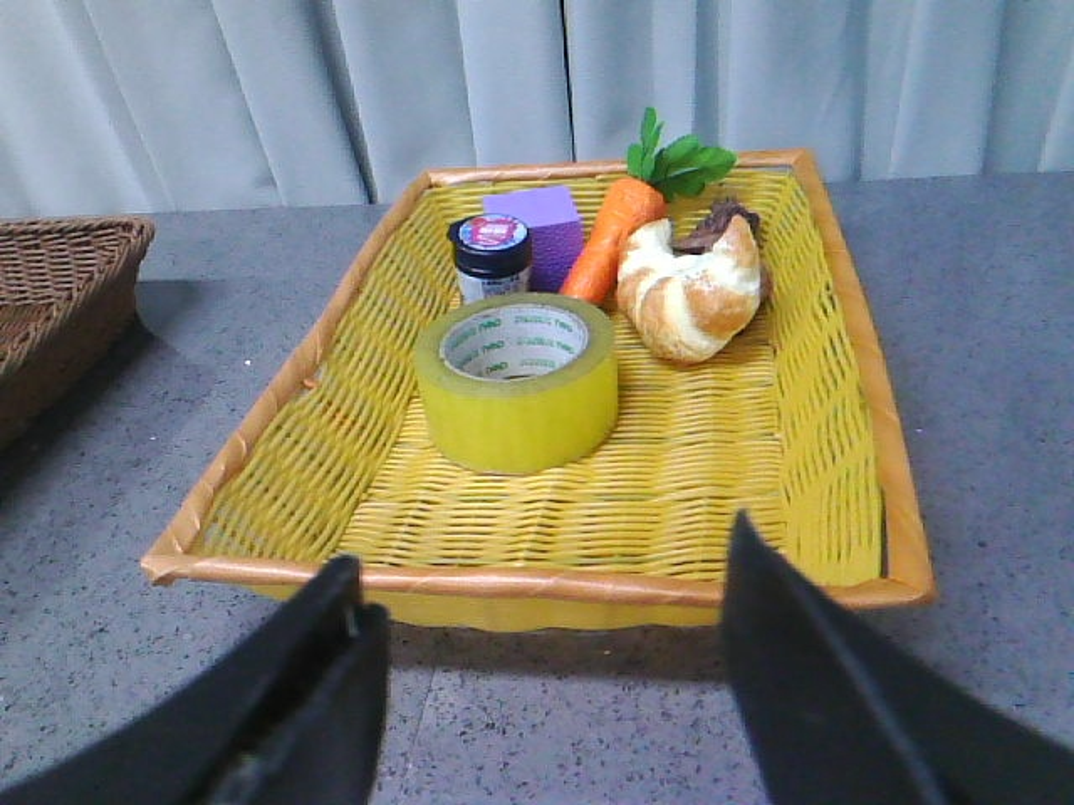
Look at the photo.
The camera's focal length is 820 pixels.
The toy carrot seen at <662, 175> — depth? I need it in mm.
approx. 576 millimetres
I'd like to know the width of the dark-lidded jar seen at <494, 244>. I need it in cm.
approx. 4.6 centimetres
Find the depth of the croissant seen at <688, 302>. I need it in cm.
approx. 47.3 centimetres
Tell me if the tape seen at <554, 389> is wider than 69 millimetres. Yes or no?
yes
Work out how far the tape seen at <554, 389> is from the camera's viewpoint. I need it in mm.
approx. 408 millimetres
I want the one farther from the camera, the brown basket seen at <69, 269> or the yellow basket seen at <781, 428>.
the brown basket
